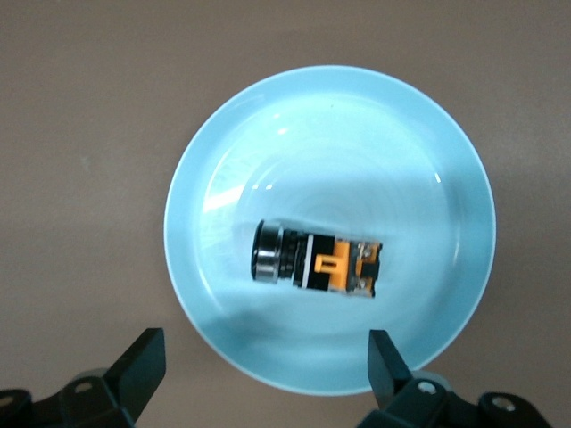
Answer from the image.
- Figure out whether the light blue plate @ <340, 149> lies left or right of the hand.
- right
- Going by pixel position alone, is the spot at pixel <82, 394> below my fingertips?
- yes
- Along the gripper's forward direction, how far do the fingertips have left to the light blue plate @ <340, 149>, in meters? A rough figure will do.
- 0.05 m
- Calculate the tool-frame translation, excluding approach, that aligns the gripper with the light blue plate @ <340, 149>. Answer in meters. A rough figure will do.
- 0.04 m to the right / 0.10 m up
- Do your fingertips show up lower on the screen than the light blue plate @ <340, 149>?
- yes
